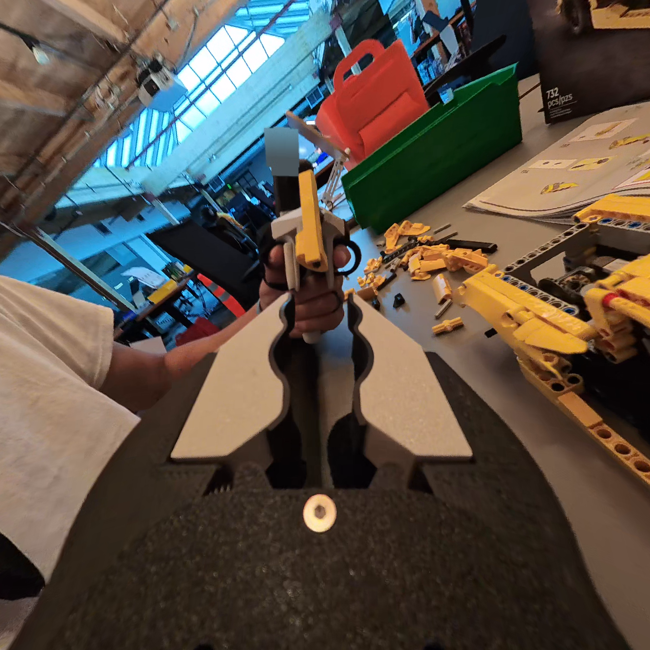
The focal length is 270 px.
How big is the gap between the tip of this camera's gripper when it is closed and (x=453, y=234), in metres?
0.278

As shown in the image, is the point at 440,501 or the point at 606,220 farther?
the point at 606,220

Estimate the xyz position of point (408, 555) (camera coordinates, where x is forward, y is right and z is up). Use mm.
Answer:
(44, 14, -37)

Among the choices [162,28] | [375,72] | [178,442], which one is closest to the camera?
[178,442]

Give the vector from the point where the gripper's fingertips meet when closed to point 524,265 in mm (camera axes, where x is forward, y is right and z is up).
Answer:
(31, 135, 25)

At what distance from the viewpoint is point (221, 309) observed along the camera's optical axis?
14.140 feet

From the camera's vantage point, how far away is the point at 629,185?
7.64 inches

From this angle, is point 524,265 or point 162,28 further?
point 162,28

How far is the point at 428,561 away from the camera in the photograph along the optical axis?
0.044 meters

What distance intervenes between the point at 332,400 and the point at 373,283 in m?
0.176

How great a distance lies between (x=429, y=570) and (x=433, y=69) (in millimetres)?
4745

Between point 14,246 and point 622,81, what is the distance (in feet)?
23.621

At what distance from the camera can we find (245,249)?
11.468 ft

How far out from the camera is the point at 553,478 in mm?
132

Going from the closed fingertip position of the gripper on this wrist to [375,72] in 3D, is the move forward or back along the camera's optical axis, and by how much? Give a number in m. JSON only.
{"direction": "forward", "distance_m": 0.667}

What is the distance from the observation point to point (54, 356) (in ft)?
0.971

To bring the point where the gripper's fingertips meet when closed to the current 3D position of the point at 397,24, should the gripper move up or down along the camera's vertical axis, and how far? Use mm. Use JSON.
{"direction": "up", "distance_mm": 5317}

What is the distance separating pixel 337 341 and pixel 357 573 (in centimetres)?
29.2

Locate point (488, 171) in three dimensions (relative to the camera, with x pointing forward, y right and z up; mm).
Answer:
(428, 257, 240)

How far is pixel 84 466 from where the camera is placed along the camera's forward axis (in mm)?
236

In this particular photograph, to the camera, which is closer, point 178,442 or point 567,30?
point 178,442

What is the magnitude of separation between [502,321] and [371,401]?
129 mm

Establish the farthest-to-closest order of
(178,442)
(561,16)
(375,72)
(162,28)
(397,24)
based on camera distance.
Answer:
(397,24)
(162,28)
(375,72)
(561,16)
(178,442)

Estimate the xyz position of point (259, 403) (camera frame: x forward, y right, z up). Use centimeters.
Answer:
(7.6, -1.8, -2.2)

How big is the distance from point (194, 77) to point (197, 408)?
6907mm

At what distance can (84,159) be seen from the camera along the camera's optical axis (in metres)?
4.114

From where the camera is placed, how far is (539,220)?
275mm
